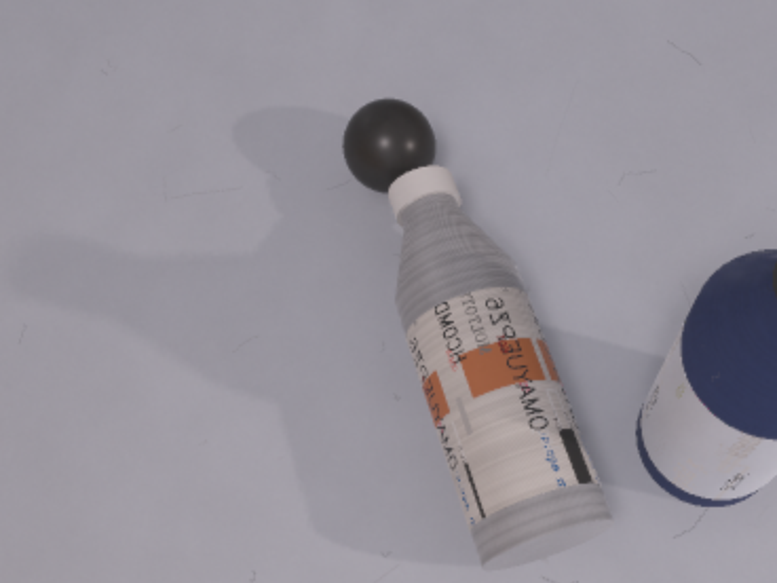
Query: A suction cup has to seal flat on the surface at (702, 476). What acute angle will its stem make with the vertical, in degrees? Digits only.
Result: 90
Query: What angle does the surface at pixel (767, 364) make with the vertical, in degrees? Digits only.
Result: 28
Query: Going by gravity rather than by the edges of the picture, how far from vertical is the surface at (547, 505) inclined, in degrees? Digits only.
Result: 87
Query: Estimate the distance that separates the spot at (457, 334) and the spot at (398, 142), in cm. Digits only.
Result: 10.1
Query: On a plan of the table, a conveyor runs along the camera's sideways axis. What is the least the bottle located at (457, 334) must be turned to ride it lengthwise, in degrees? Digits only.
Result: 74
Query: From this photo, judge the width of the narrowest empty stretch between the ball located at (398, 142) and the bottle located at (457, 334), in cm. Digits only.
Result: 0.6
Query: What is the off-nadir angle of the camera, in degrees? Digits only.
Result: 25
